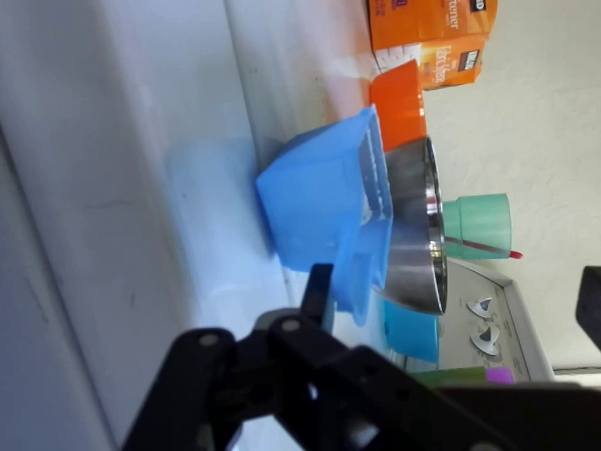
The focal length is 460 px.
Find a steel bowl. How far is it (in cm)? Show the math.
Position in the image: (414, 290)
Endpoints: (413, 309), (418, 139)
Apparent size = √((418 − 413)² + (309 − 139)²) = 170 px
True size ≈ 10.7 cm
Depth = focal length × true size / apparent size = 460 × 10.7 / 170 = 29.0 cm
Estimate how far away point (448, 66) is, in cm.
57.3
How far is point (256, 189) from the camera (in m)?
0.189
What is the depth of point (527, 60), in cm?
75.9
